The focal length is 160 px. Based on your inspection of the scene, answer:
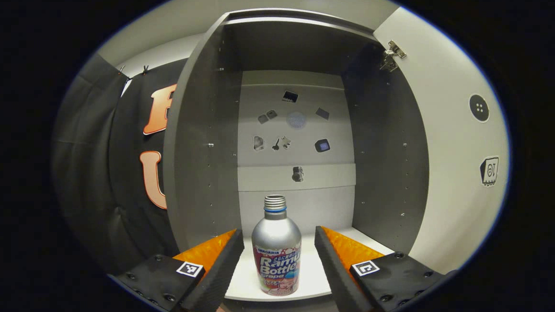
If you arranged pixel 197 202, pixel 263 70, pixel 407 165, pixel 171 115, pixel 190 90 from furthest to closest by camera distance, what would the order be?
pixel 263 70
pixel 407 165
pixel 197 202
pixel 190 90
pixel 171 115

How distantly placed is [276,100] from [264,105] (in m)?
0.043

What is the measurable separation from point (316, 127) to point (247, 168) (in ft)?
0.824

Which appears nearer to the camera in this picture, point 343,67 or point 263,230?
point 263,230

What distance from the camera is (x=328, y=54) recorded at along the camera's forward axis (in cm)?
36.4

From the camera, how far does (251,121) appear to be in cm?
44.8

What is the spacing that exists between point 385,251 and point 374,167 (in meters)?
0.249

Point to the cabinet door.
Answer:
(447,144)

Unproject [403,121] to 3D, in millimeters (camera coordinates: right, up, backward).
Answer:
(267, 88, -235)

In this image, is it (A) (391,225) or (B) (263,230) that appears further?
(A) (391,225)

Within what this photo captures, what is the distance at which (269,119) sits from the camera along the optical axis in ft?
1.485

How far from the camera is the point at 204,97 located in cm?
19.2

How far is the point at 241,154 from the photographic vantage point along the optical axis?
17.03 inches

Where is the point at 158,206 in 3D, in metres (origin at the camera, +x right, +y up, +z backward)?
(-0.574, -0.267, -0.533)

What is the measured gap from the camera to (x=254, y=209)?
41.0cm

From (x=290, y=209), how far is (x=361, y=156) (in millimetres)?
271

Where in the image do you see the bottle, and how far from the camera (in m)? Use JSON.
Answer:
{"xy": [276, 253], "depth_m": 0.142}

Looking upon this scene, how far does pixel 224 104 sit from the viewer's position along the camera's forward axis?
292 millimetres

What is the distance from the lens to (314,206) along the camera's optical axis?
418 millimetres
